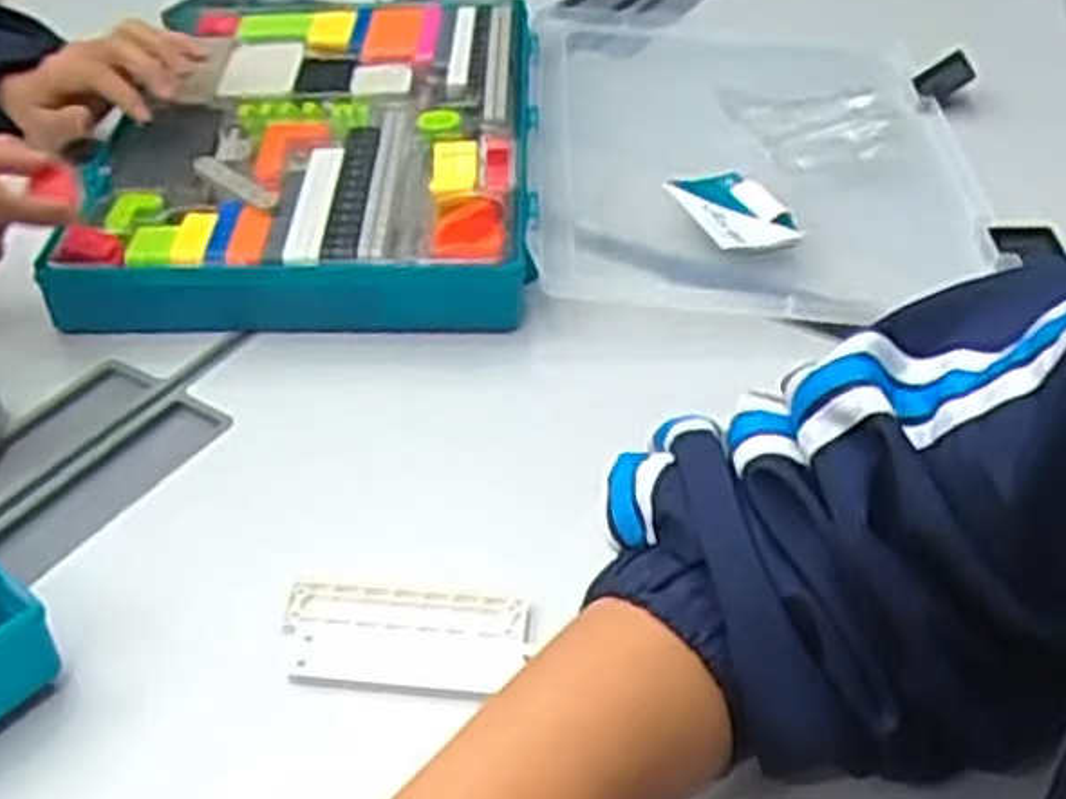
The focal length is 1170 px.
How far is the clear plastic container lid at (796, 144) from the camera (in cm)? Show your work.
Edges: (529, 156), (984, 202)
Actual size ≈ 28.5 cm
Size in pixels = √((984 - 529)² + (202 - 156)²) = 457 px
Distance from the camera = focal length × actual size / size in pixels = 1170 × 28.5 / 457 = 73.0 cm
